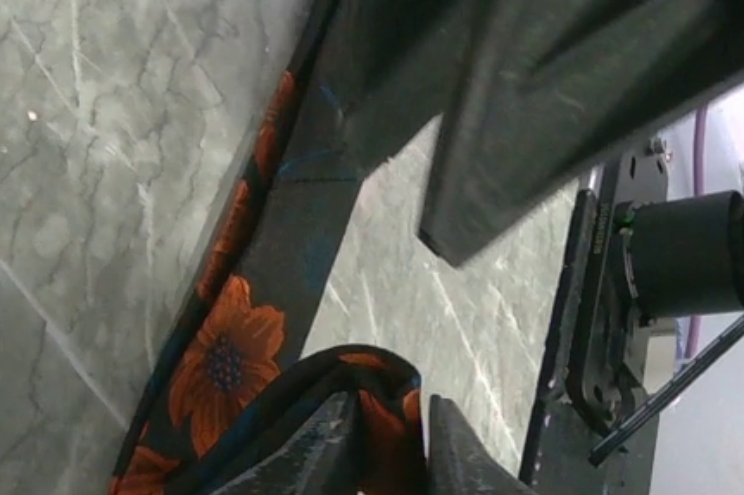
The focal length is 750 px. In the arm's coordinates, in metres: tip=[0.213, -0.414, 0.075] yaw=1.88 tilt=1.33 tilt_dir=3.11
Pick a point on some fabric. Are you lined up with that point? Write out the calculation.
Fabric: pixel (235, 392)
Going straight down, the gripper lands at: (242, 426)
Offset right in the image ~ -0.002 m
Offset up in the image ~ 0.008 m
Image right, in the arm's axes = (cos(yaw), sin(yaw)) = (cos(1.88), sin(1.88)) = (-0.304, 0.953)
Image up, in the arm's axes = (-sin(yaw), cos(yaw)) = (-0.953, -0.304)
Move = offset right * image right + offset up * image up = -0.002 * (-0.304, 0.953) + 0.008 * (-0.953, -0.304) = (-0.007, -0.004) m
New position = tip + move = (0.213, -0.414) + (-0.007, -0.004) = (0.206, -0.418) m
Distance to move = sqrt((-0.007)**2 + (-0.004)**2) = 0.008 m
Lined up (within 0.02 m)? 0.008 < 0.02, so yes
